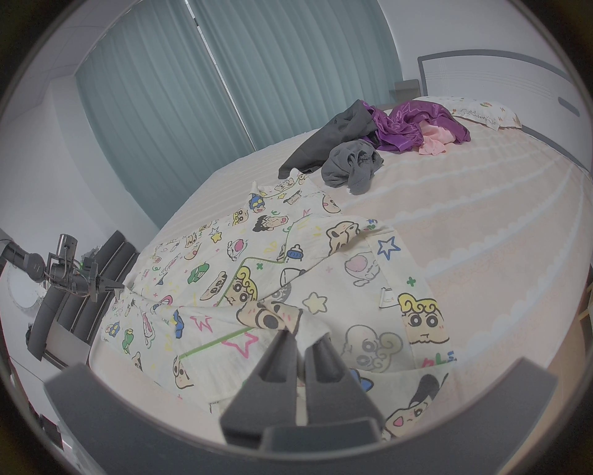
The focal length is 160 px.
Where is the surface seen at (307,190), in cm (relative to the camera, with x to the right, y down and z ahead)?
(2.0, -8.3, 27.6)

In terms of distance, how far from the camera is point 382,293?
12.1cm

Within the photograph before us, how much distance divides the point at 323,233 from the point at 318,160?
284 mm

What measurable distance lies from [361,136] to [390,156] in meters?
0.087

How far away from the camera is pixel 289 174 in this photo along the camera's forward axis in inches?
16.56

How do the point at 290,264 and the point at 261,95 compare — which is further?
the point at 261,95

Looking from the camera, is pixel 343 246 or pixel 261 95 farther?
pixel 261 95

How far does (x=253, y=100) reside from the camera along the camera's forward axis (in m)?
1.094

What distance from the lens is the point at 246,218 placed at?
1.006 ft

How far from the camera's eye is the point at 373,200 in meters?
0.225

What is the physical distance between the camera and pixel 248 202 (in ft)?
1.082

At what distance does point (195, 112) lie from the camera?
3.530 feet

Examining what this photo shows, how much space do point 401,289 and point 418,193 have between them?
0.167 meters

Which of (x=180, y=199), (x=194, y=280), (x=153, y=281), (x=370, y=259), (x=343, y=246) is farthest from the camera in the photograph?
(x=180, y=199)

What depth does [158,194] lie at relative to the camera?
155.5cm

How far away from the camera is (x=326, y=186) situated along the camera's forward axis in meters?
0.311

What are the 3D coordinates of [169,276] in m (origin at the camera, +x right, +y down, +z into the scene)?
(-0.253, 0.076, 0.261)

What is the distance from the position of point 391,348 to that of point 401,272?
65mm

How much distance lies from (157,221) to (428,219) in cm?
266.9

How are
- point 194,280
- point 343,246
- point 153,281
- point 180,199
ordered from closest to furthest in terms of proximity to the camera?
point 343,246, point 194,280, point 153,281, point 180,199

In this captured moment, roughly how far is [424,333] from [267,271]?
155 millimetres

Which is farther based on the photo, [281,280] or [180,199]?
[180,199]

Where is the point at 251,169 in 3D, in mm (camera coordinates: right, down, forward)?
(-199, -305, 670)
